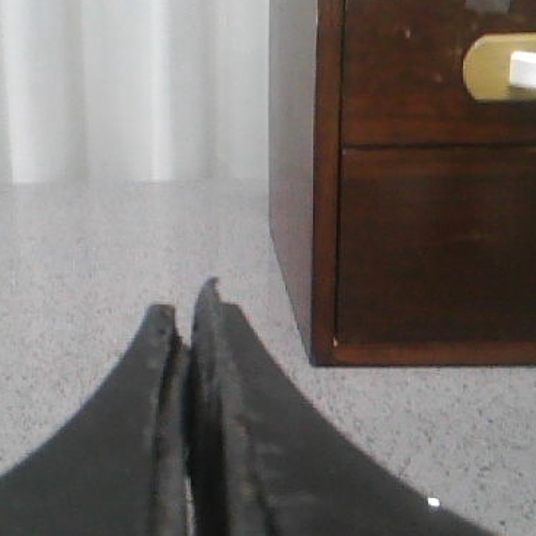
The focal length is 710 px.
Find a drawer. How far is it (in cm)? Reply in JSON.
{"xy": [484, 254], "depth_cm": 35.4}
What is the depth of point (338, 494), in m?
0.066
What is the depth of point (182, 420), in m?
0.100
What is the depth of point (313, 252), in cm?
35.9
